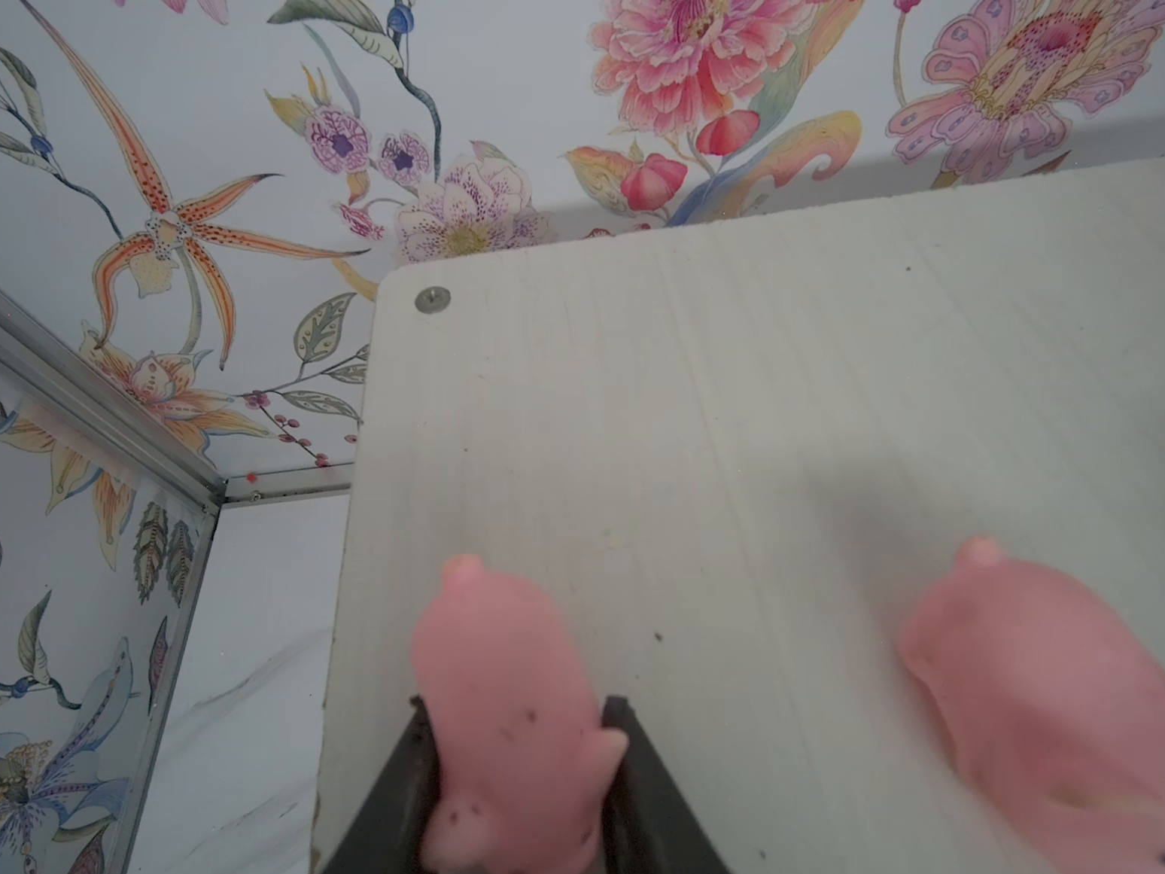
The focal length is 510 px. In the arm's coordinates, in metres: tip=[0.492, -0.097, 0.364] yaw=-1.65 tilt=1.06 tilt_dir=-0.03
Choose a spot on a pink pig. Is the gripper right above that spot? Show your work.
Pink pig: at (1086, 747)
Spot straight below the gripper: (529, 730)
Offset right in the image ≈ 0.079 m
Offset up in the image ≈ -0.006 m
Image right, in the arm's axes = (cos(yaw), sin(yaw)) = (cos(-1.65), sin(-1.65)) = (-0.079, -0.997)
Image up, in the arm's axes = (-sin(yaw), cos(yaw)) = (0.997, -0.079)
Move = offset right × image right + offset up × image up = 0.079 × (-0.079, -0.997) + (-0.006) × (0.997, -0.079) = (-0.012, -0.078) m
Goal = tip + move = (0.492, -0.097) + (-0.012, -0.078) = (0.480, -0.175) m
Distance to move = √((-0.012)² + (-0.078)²) = 0.079 m
Lined up (within 0.02 m)? 0.079 ≥ 0.02, so no
